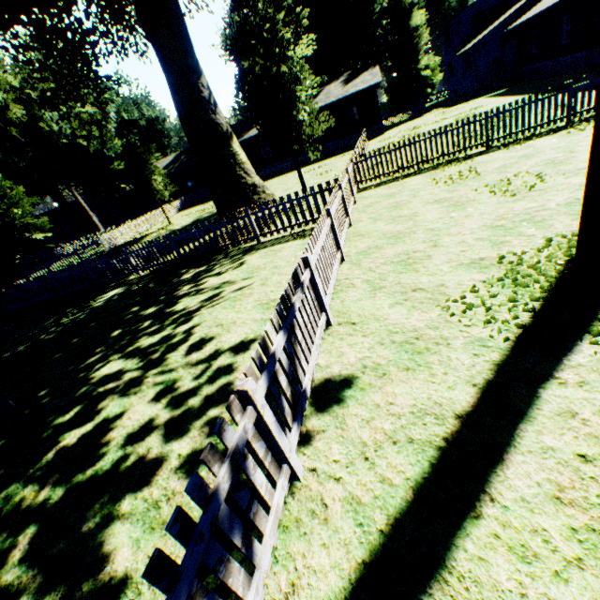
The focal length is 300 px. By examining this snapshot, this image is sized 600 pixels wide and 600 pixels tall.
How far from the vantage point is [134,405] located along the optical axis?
4969mm

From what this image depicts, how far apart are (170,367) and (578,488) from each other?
565 cm

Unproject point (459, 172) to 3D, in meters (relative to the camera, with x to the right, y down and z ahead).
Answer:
(5.30, -4.24, 9.95)

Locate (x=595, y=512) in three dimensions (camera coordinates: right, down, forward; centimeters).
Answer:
(201, 145, 204)

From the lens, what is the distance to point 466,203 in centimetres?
750

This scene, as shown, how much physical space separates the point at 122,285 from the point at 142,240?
45.5 feet

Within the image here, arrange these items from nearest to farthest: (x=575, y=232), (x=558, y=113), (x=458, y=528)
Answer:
(x=458, y=528) → (x=575, y=232) → (x=558, y=113)

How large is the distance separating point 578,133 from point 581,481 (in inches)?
455

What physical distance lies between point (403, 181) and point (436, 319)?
9048mm

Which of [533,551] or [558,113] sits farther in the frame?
[558,113]

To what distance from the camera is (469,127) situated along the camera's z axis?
37.1 ft

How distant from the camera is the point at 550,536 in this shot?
202 centimetres

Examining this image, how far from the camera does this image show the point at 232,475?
6.79ft

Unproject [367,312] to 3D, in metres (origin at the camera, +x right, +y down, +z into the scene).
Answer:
(1.12, 0.21, 4.95)

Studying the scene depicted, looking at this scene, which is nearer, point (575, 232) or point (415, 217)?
point (575, 232)

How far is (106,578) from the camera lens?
9.07 feet

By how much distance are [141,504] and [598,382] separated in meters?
4.78

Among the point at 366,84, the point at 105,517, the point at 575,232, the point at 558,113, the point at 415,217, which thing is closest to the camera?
the point at 105,517

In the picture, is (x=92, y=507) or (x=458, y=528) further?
(x=92, y=507)

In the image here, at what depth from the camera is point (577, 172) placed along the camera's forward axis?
6812 mm

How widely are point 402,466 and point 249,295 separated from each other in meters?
5.23

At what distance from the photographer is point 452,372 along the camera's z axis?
3.40m

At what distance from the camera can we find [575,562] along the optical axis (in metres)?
1.88
